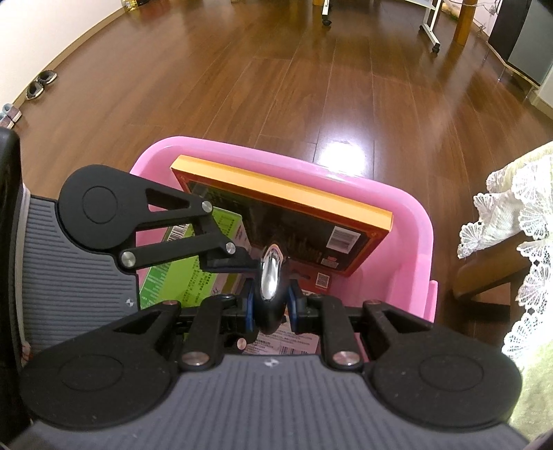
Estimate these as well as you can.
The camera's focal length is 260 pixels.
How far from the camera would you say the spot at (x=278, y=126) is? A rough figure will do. Roughly 0.63 metres
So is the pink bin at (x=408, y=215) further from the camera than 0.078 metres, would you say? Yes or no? Yes
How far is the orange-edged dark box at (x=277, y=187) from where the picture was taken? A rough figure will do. Roughly 0.18 metres
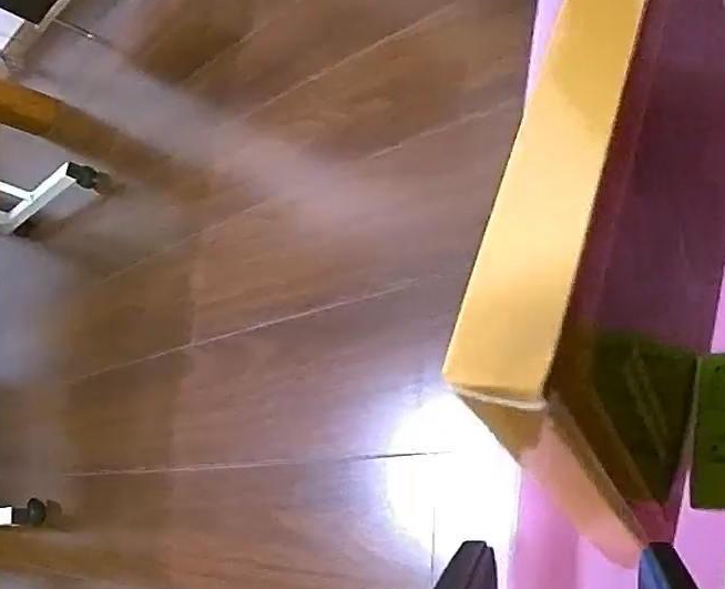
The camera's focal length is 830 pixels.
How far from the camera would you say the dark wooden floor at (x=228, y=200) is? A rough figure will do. Roughly 0.99 metres
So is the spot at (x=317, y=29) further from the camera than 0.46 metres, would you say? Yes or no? Yes
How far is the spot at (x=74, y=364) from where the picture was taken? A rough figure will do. Roughly 1.23 metres
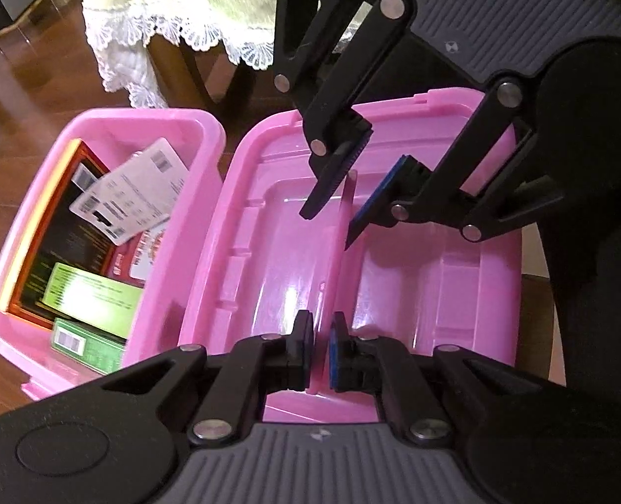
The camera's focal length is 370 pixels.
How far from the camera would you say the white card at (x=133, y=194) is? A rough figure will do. Roughly 0.32 metres
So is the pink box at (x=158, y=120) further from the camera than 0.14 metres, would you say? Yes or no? Yes
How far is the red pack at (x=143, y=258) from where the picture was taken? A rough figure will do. Roughly 0.35 metres
